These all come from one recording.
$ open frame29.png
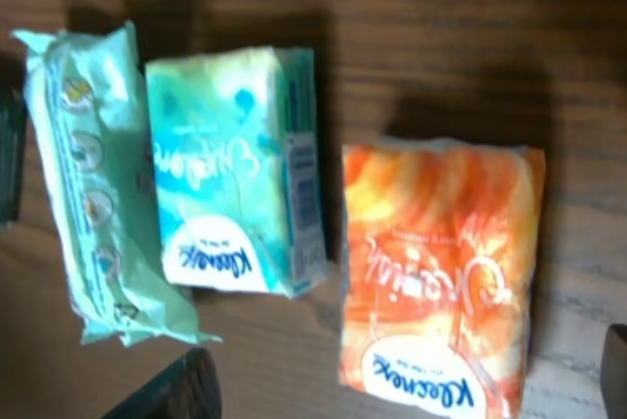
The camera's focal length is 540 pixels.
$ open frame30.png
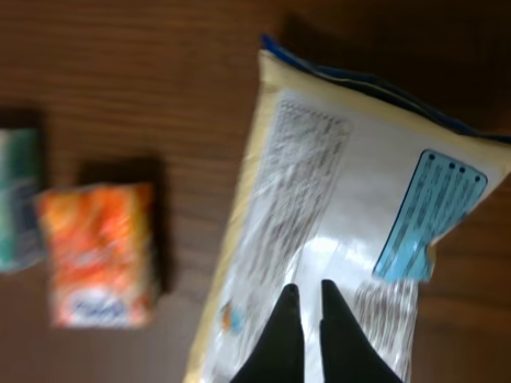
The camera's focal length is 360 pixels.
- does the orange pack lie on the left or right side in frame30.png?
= left
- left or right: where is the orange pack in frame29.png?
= right
